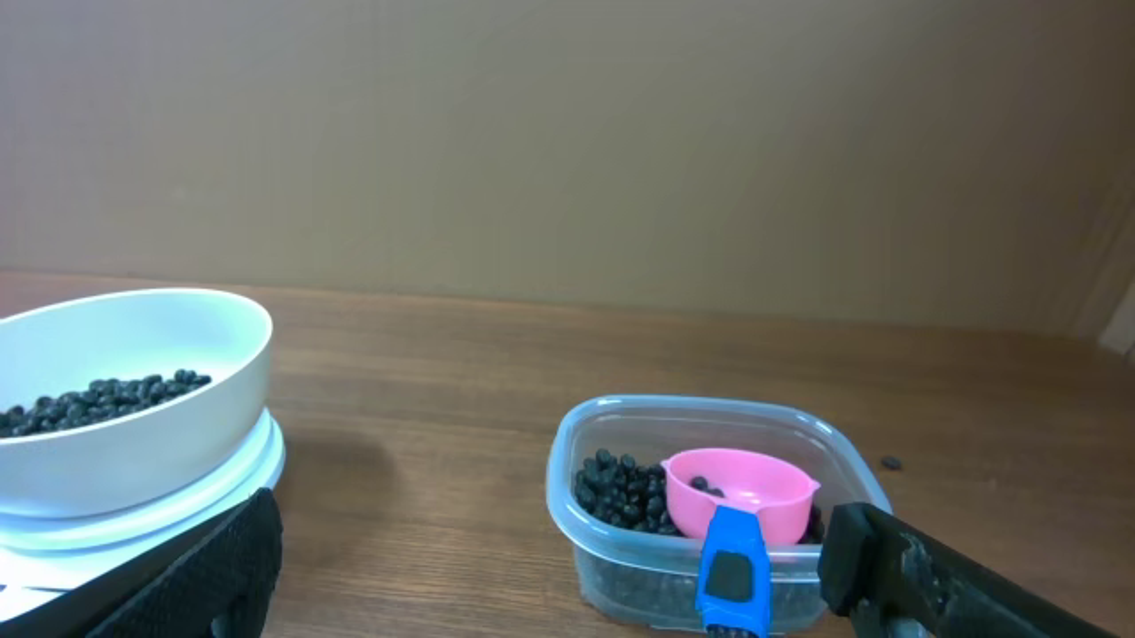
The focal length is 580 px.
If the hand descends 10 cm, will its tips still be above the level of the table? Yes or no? Yes.
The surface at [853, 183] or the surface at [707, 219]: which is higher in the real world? The surface at [853, 183] is higher.
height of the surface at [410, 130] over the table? Its height is 17.6 cm.
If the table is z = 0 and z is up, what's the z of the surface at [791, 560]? It's 7.3 cm up.
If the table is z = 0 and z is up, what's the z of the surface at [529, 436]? Its height is 0.0 cm.
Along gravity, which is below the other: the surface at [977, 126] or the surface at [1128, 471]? The surface at [1128, 471] is lower.
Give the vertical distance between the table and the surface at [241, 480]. Its height is 2.9 cm.
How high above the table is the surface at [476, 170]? Its height is 14.0 cm.
